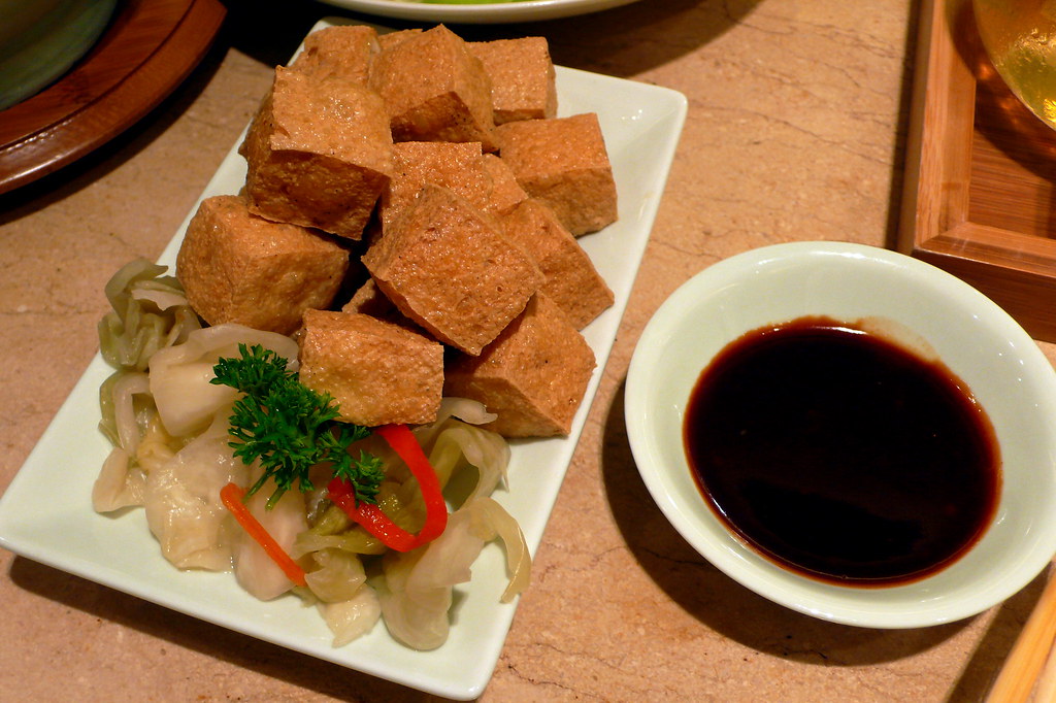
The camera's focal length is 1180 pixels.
(1) Is the stack of fried tofu's width bigger than 0.04 m? (Y/N)
Solution: Y
(2) Is the red pepper ring's width bigger than 0.016 m? (Y/N)
Solution: Y
(3) Is the dark dipping sauce near (842, 454)'s width bigger than 0.06 m? (Y/N)
Solution: Y
(4) Is the fried tofu cube near (451, 270)'s width bigger than 0.08 m? (Y/N)
Solution: N
(5) What is the real-world size of the shredded cabbage garnish at its longest? (in metres) Just the number.
Solution: 0.120
(6) How much length does the parsley sprig have? (in metres) Just the number.
Solution: 0.051
